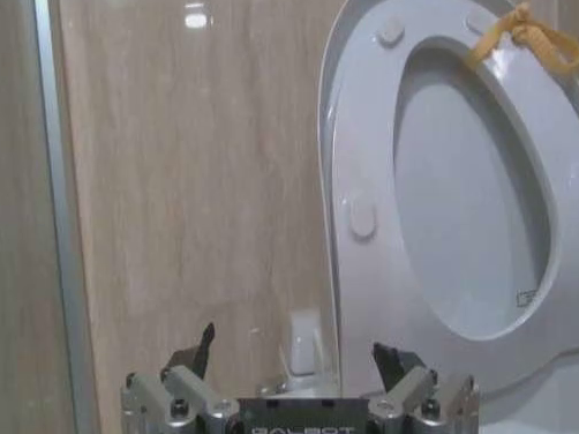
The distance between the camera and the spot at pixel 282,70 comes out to 0.772 m.
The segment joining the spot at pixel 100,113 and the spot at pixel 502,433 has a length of 0.761 m.
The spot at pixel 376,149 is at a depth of 0.477 m.
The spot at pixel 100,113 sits 0.699 m from the camera.
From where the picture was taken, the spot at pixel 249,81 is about 0.758 m away.
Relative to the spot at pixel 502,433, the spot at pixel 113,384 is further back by 0.170 m.
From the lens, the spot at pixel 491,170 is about 0.556 m away.
